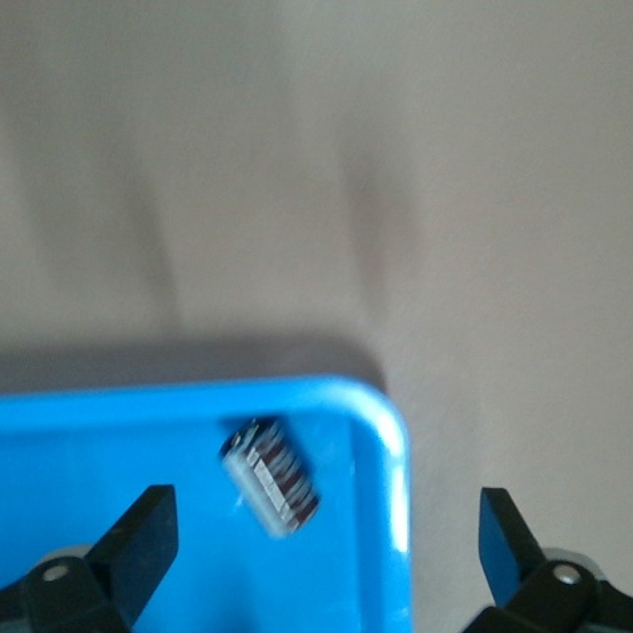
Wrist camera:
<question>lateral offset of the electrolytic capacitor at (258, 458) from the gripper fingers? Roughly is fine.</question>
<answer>Left: 36 mm</answer>
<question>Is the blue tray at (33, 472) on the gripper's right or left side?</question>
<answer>Left</answer>
